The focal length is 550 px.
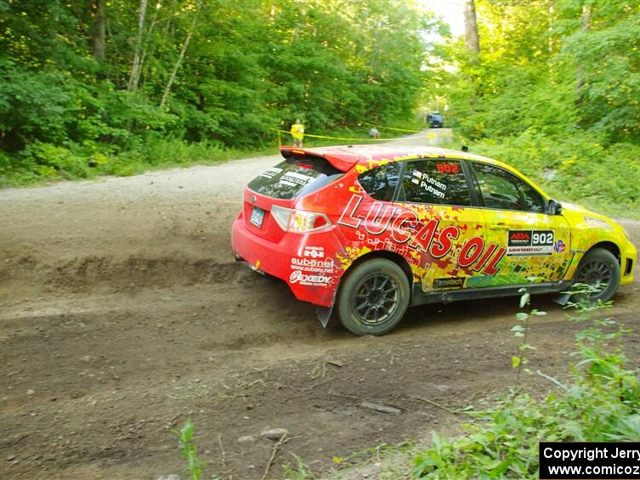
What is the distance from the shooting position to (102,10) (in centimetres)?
1537

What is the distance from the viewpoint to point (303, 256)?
5.02 metres

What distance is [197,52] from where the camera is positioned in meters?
19.5

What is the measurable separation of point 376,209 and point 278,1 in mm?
25224

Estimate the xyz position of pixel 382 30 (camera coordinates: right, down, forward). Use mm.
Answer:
(3980, -13448, 34905)

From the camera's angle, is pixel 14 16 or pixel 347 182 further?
pixel 14 16

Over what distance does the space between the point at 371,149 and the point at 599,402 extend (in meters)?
3.58

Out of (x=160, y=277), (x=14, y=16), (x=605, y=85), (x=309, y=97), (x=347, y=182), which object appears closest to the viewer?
(x=347, y=182)

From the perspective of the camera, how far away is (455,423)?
12.3 feet

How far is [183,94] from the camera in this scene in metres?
19.4

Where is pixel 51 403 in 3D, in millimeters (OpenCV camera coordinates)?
(-1948, 1191, 4020)

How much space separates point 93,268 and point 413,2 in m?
37.2

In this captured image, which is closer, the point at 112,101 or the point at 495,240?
the point at 495,240

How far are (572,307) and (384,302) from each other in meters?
2.74

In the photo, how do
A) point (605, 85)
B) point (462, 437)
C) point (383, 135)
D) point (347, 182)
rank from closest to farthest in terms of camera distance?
1. point (462, 437)
2. point (347, 182)
3. point (605, 85)
4. point (383, 135)

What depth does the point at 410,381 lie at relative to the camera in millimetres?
4423

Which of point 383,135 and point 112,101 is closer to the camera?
point 112,101

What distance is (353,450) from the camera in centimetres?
350

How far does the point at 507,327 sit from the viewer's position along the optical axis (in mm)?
5799

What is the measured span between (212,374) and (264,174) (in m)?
2.38

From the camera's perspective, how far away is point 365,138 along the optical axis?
33.4 meters

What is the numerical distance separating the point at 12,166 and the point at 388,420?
1121 centimetres

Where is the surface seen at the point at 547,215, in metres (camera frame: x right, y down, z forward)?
(2.60, -0.28, 6.17)
